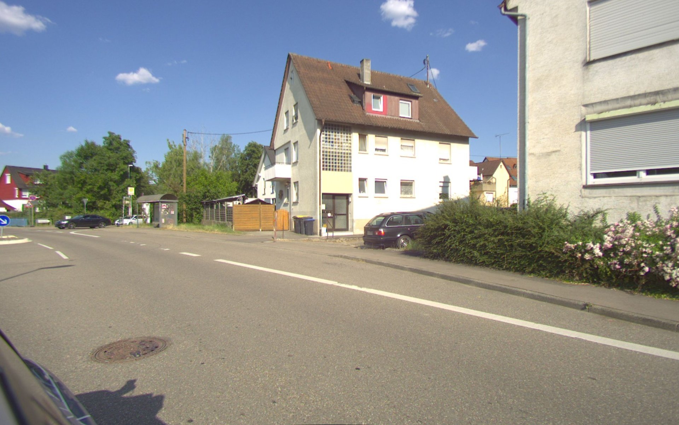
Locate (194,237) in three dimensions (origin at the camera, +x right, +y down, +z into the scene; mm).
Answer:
(-7507, 1383, 18970)

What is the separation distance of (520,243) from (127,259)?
11008mm

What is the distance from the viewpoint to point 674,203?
7.01 metres

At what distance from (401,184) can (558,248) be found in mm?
16568

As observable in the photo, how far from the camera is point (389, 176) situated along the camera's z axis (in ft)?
75.1

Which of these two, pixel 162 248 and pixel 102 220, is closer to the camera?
pixel 162 248

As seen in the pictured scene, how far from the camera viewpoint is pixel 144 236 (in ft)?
66.4

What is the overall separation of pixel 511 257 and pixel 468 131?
19683 millimetres

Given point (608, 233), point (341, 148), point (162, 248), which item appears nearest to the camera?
point (608, 233)

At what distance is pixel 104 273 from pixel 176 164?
5871 cm

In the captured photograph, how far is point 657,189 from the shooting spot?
7204 mm

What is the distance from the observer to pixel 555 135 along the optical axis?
8540mm

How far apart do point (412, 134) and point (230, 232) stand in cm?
1331

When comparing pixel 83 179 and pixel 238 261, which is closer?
pixel 238 261

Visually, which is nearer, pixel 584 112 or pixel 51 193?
pixel 584 112

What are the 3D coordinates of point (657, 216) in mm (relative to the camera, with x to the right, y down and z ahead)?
(5996, 88, 6538)

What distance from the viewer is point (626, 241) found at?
6.06 m

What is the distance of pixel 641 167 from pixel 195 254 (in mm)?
12188

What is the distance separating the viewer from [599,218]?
307 inches

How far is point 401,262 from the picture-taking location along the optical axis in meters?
8.88

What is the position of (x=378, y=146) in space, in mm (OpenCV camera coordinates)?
(2891, -4053, 22890)

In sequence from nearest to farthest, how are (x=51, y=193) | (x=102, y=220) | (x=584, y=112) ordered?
1. (x=584, y=112)
2. (x=102, y=220)
3. (x=51, y=193)

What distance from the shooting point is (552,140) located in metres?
8.59
